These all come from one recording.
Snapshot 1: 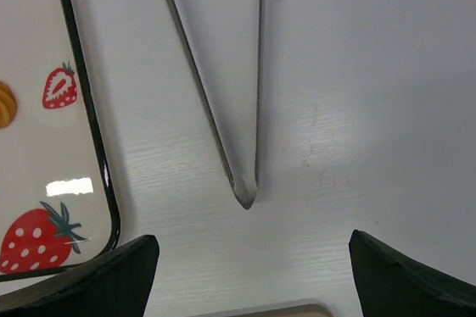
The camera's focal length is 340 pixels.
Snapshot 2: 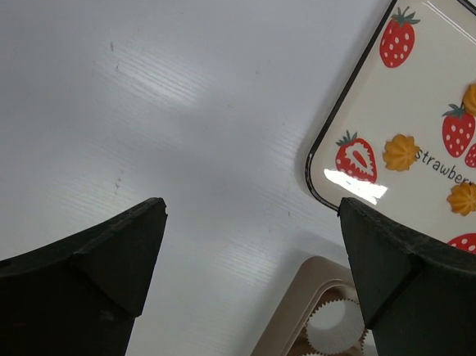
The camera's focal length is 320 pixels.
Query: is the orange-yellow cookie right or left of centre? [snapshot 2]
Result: right
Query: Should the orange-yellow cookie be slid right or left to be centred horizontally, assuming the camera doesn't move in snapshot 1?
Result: right
